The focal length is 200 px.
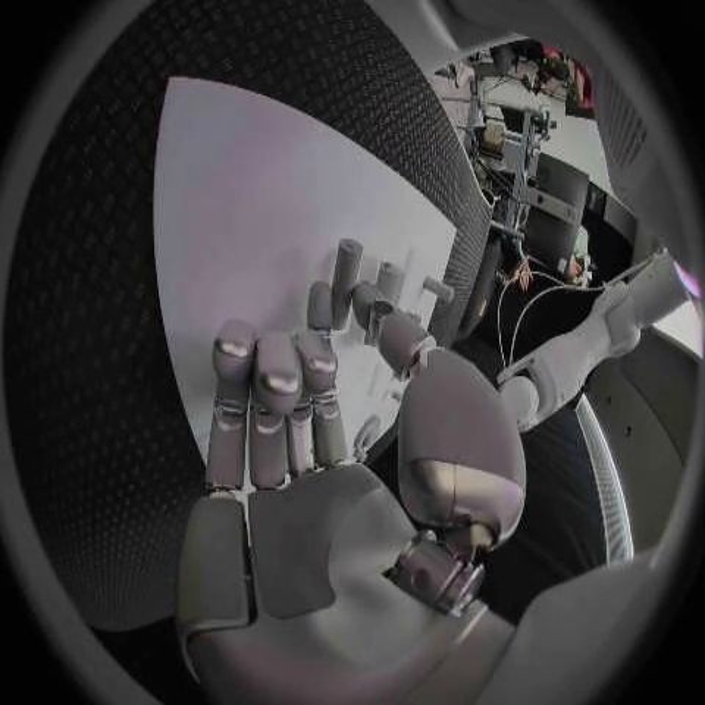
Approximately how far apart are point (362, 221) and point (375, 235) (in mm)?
22

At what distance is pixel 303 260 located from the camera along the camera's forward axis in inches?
5.04

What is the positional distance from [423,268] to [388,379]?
0.484ft

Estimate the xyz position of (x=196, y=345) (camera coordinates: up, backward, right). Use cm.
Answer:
(0.3, -9.6, -8.9)

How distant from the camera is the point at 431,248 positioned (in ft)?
0.83

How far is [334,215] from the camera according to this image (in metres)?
0.13

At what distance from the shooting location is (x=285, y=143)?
86 mm

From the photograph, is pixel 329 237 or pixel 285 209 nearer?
pixel 285 209

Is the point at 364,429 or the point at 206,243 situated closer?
the point at 206,243

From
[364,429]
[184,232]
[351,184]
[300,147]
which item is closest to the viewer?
[184,232]

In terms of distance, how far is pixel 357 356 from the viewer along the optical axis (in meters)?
0.22

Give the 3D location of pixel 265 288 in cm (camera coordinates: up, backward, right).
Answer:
(3.2, -11.6, -5.2)

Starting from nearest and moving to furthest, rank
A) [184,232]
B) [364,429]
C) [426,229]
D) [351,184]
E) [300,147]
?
1. [184,232]
2. [300,147]
3. [351,184]
4. [426,229]
5. [364,429]

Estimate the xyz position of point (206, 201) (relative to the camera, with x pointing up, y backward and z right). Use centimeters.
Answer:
(6.0, -7.3, -7.1)

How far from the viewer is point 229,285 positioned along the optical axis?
3.91 inches

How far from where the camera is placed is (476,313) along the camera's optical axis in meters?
1.29

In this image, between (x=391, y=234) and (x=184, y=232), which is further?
(x=391, y=234)

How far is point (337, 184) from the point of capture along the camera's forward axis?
12.0 cm

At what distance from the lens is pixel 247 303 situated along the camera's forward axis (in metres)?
0.11

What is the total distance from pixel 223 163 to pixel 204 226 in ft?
0.09

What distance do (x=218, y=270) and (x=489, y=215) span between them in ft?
2.25

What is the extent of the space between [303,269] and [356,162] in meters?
0.08

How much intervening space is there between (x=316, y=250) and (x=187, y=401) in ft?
0.40
